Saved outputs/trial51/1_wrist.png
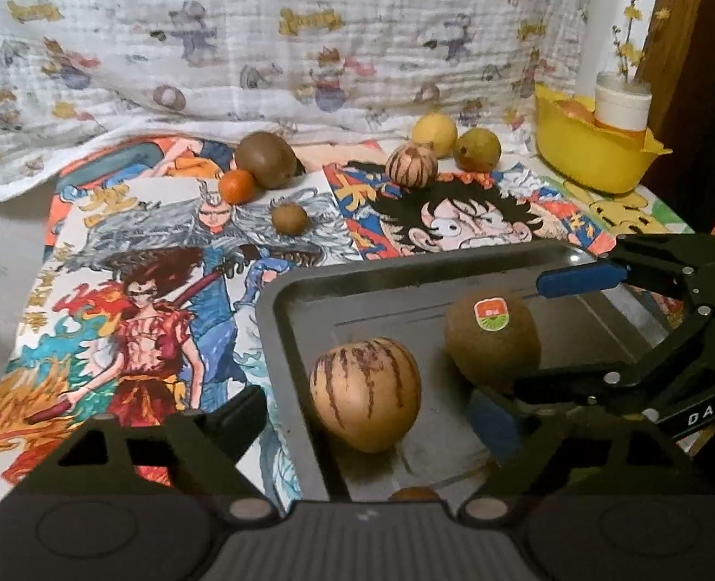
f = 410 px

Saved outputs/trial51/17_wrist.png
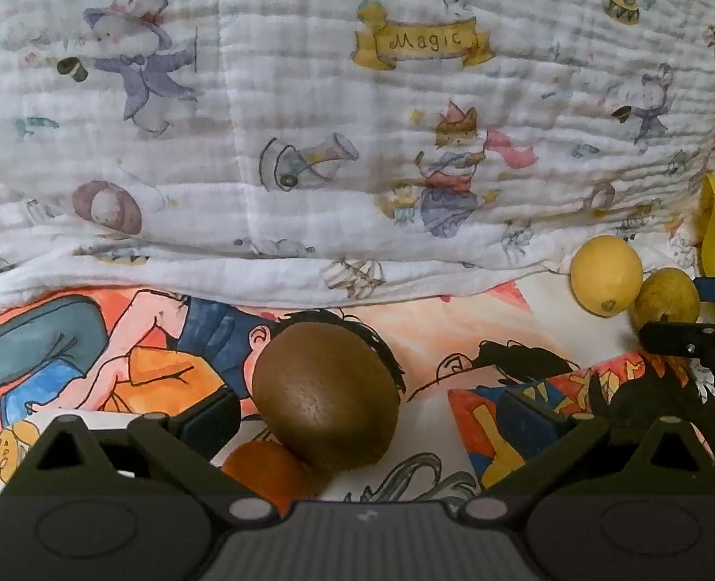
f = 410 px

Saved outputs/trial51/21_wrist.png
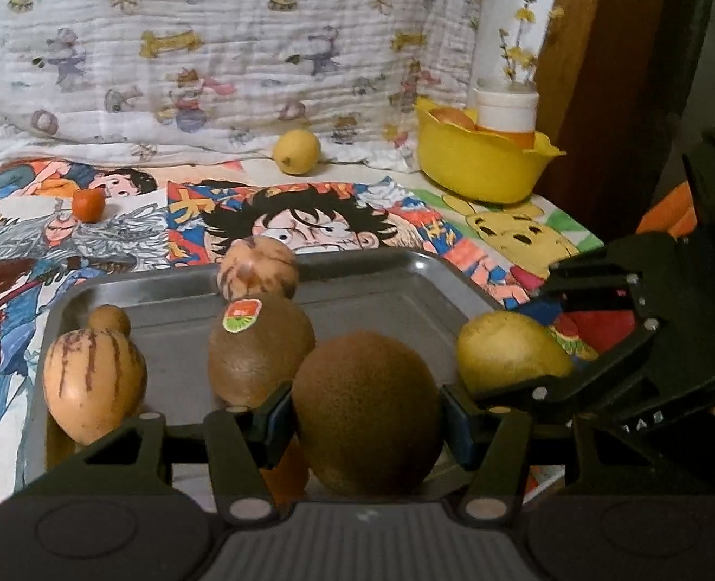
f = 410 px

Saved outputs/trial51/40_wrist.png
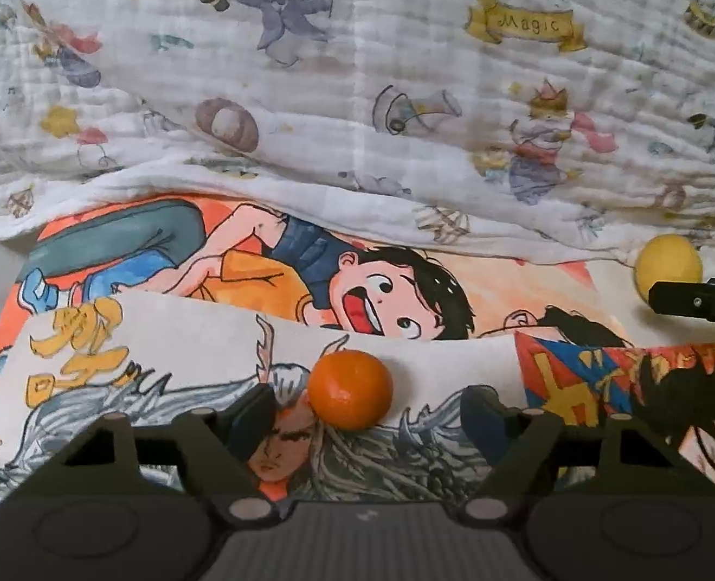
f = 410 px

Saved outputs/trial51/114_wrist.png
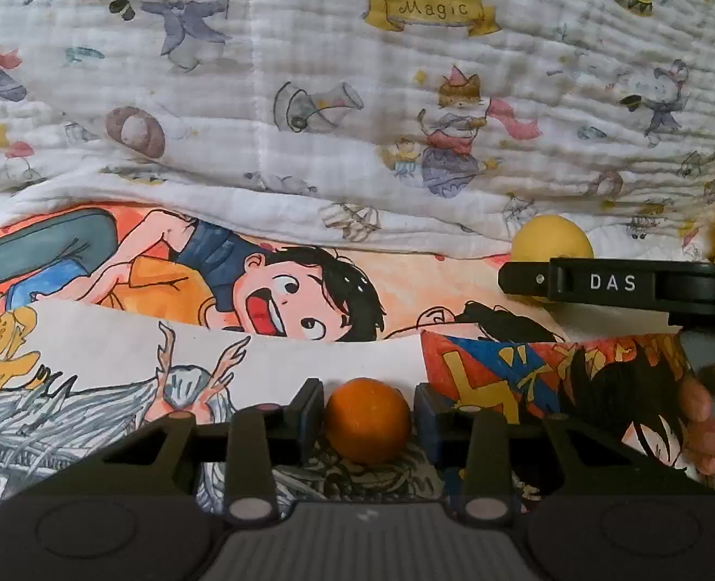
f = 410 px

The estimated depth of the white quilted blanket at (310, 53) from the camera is 0.173 metres.
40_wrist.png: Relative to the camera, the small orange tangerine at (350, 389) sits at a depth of 0.150 metres.
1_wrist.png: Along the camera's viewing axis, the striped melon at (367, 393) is 0.171 metres out.
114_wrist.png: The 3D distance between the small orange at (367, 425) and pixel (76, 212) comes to 0.208 metres.
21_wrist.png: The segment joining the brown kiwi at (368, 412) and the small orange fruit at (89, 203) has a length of 0.328 metres.
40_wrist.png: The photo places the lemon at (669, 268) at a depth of 0.220 metres.
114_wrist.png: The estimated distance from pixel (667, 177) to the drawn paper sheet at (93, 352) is 0.407 metres.
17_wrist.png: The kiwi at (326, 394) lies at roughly 0.143 metres from the camera.
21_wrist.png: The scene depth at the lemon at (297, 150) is 0.447 metres.
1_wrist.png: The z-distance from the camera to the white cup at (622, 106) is 0.393 metres.
